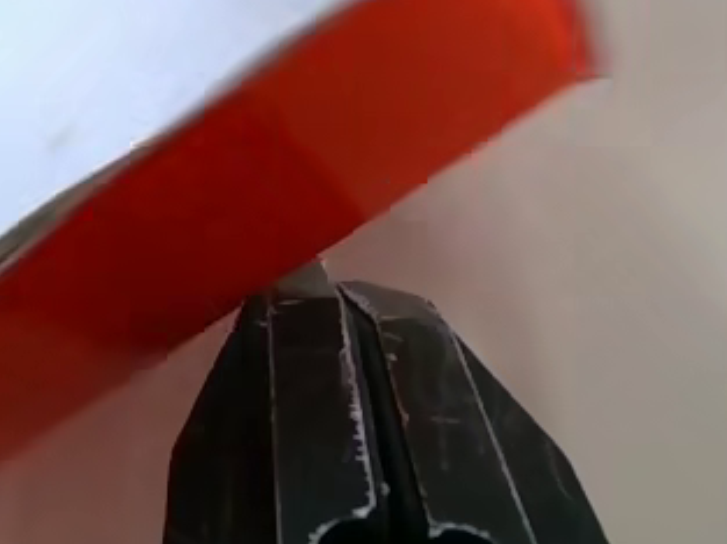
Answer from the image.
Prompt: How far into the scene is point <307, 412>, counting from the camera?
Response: 2.6 inches.

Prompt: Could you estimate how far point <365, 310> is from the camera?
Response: 3.0 inches.

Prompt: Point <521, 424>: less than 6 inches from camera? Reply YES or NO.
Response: YES.

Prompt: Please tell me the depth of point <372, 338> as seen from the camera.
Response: 2.9 inches.

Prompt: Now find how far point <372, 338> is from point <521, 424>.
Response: 0.5 inches.

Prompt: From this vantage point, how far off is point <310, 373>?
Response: 2.7 inches.

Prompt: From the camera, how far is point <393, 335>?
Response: 2.9 inches.

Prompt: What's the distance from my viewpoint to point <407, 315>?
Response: 3.0 inches.

